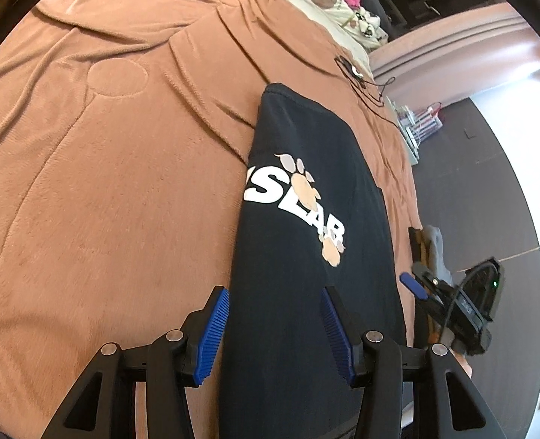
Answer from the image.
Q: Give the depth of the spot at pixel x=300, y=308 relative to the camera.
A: 16.7 centimetres
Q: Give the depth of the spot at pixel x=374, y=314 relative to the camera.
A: 24.4 centimetres
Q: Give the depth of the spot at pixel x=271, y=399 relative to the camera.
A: 12.4 centimetres
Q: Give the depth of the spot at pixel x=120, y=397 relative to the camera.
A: 4.5 centimetres
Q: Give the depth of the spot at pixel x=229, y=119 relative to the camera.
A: 19.8 centimetres
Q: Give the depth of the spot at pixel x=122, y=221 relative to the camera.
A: 11.6 centimetres
